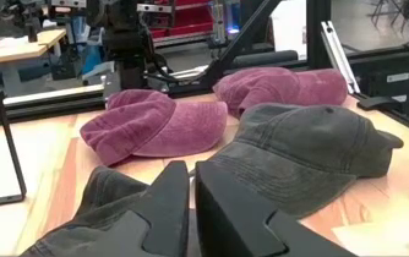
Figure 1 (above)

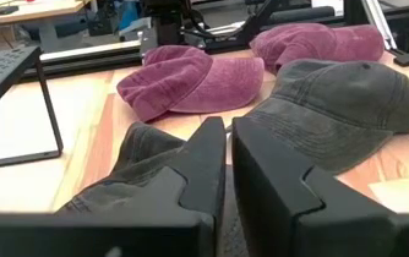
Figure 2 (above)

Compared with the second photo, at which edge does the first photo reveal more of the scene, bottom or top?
top
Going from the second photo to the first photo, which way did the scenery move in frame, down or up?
down
